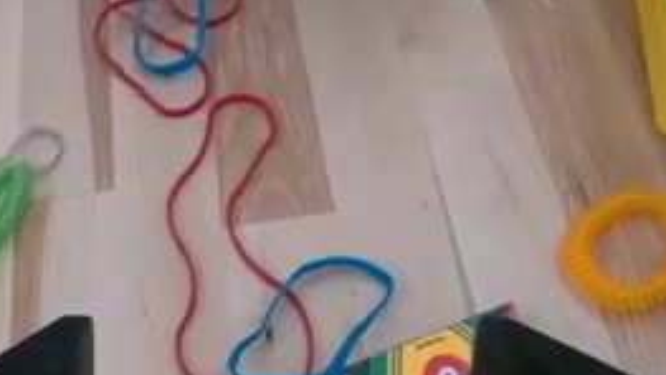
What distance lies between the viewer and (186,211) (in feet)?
1.113

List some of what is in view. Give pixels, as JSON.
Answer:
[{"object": "blue rubber band", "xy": [310, 330]}]

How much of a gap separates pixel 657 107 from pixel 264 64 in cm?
16.6

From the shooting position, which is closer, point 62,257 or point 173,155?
point 62,257

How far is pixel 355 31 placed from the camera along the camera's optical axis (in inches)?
15.47

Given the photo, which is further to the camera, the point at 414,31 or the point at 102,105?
the point at 414,31

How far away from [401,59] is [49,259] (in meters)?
0.180

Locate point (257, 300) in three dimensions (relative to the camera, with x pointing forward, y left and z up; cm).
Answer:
(31.8, 3.0, -4.4)

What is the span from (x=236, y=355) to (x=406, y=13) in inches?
7.35

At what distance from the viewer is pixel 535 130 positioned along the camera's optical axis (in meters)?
0.363

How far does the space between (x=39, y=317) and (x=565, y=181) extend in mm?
218

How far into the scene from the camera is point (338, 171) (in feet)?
1.153

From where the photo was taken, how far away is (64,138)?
14.12 inches

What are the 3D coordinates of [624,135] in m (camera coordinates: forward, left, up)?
(0.363, -0.118, 0.021)

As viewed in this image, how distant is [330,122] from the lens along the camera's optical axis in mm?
365

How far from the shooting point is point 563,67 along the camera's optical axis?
0.382m

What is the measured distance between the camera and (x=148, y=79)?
37.7 centimetres

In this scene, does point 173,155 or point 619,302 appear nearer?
point 619,302
